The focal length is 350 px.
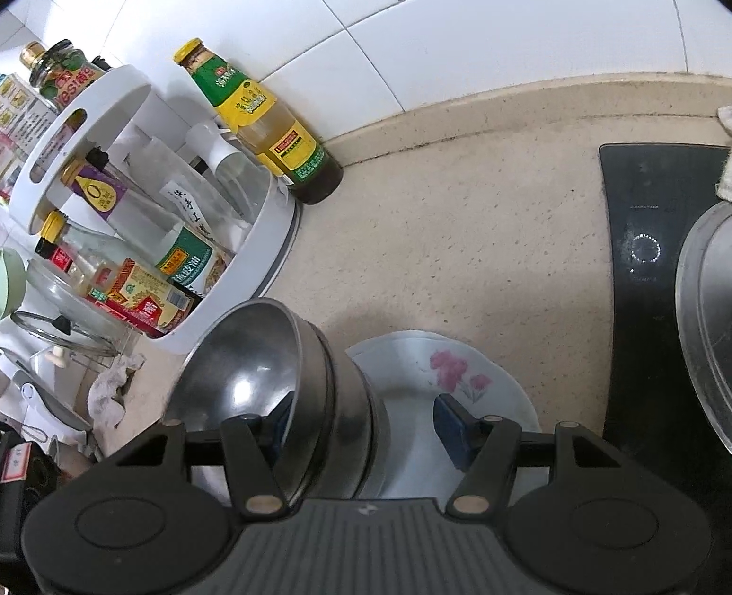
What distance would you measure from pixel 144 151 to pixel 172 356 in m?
0.303

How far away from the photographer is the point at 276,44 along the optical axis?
325mm

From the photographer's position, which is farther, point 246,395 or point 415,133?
point 415,133

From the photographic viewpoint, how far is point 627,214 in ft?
0.650

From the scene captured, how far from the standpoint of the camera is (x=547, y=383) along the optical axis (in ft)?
0.601

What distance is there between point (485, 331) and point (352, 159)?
1.054 ft

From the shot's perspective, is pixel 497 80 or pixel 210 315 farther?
pixel 210 315

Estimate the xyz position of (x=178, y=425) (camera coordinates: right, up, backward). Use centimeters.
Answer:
(-5.0, -3.3, -8.0)

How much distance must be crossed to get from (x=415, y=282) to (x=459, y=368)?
0.375 feet

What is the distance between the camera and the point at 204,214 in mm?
391

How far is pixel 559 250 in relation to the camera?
0.224 meters

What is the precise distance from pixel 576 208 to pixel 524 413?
179 millimetres

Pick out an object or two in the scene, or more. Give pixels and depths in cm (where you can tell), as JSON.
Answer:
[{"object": "steel pot", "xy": [708, 330]}, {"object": "black induction hob", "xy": [648, 282], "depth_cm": 16.8}, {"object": "flowered plate", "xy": [449, 373], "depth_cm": 18.0}]

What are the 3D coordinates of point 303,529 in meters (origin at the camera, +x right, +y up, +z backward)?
(-0.010, -0.038, -0.048)

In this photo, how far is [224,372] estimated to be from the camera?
0.174m

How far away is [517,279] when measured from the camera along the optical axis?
0.232 meters

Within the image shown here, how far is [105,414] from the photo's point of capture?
0.501m

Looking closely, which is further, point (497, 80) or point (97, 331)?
point (97, 331)
